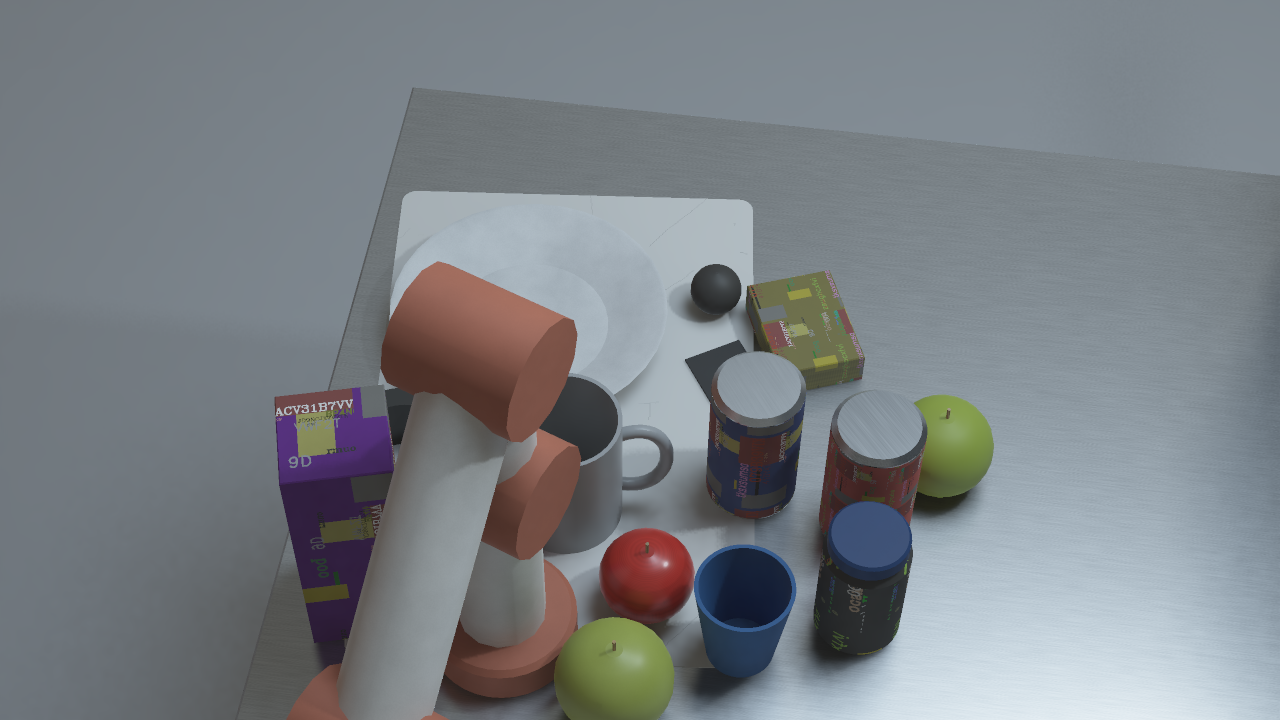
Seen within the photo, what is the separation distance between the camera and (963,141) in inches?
105.69

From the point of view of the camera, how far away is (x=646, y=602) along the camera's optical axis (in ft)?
4.787

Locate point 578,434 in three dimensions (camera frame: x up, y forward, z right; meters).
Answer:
(-0.054, 1.553, -0.045)

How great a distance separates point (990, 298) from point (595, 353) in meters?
0.317

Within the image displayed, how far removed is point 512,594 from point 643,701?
0.364ft

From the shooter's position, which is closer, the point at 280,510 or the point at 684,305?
the point at 684,305

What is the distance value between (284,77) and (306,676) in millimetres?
1416

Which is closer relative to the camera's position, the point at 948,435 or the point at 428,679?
the point at 428,679

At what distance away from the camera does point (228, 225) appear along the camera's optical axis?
258.9 cm

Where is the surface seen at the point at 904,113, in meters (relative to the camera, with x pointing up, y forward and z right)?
(0.314, 2.714, 0.337)

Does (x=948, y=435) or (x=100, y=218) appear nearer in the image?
(x=948, y=435)

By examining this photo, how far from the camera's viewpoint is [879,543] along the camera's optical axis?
1411 millimetres

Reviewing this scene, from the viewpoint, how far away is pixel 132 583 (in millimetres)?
2277

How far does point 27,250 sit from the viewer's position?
2.562 m

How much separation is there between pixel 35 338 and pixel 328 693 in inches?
52.95

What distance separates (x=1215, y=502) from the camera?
156.9 centimetres

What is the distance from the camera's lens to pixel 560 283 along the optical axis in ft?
5.531
